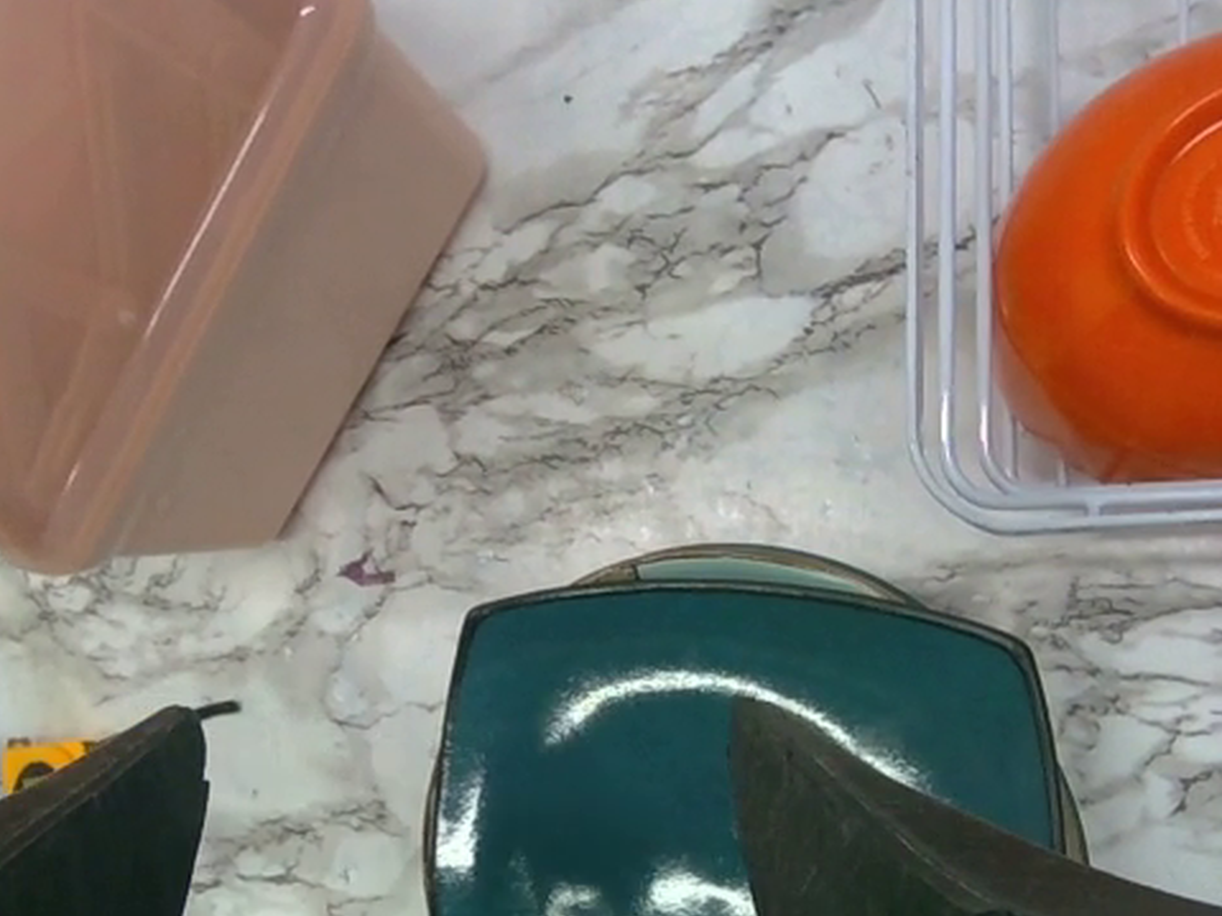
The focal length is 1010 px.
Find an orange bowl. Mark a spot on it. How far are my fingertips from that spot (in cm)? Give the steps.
Where the fingertips would meet: at (463, 727), depth ≈ 14.9 cm
Orange bowl: at (1156, 230), depth ≈ 20.8 cm
Ahead = object depth - fingertip depth = 20.8 - 14.9 = 5.9 cm
Right of the fingertips ≈ 14.3 cm
Down from the fingertips ≈ -9.6 cm
Distance = √(ahead² + right² + down²) = √(5.9² + 14.3² + (-9.6)²) = 18.2 cm
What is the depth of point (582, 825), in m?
0.315
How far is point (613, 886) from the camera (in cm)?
31.2
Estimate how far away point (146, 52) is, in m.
0.249
